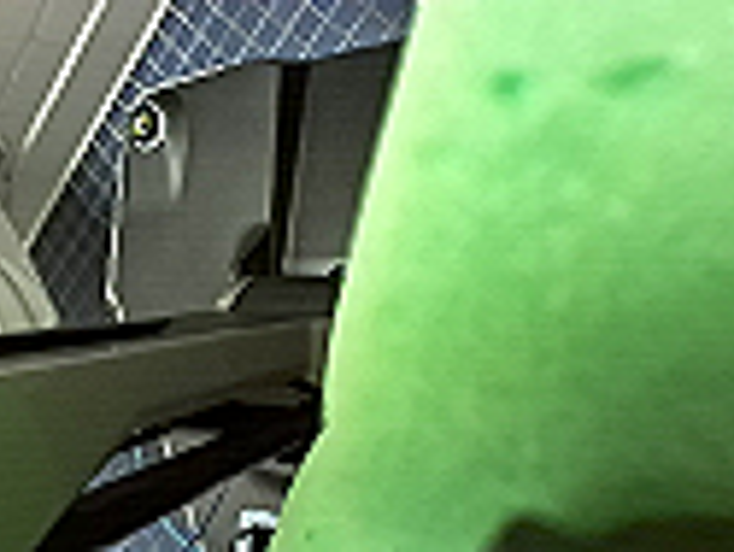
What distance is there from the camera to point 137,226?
599mm

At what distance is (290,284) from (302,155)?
200 millimetres

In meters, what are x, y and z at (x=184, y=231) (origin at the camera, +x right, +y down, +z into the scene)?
(-0.200, -0.048, 0.563)

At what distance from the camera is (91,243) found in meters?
1.034

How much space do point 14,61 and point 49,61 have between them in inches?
2.10

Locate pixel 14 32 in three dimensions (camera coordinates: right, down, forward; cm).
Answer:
(-55.1, -38.2, 79.5)

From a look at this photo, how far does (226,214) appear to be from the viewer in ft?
1.770

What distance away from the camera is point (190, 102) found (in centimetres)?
58.4

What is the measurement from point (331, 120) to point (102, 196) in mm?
681

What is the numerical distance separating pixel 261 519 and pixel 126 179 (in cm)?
41.7

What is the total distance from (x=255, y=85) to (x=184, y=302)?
0.245 meters

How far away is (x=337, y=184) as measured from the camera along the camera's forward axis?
0.522 metres

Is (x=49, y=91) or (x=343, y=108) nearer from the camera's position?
(x=343, y=108)

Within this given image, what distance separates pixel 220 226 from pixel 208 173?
0.065m

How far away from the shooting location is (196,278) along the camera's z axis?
0.546m

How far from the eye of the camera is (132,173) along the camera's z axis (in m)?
0.608

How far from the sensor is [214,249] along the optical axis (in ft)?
1.775

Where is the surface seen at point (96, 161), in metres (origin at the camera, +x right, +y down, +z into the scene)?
(-0.541, -0.230, 1.022)

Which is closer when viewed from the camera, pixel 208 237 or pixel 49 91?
pixel 208 237

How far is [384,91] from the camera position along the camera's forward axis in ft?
1.711
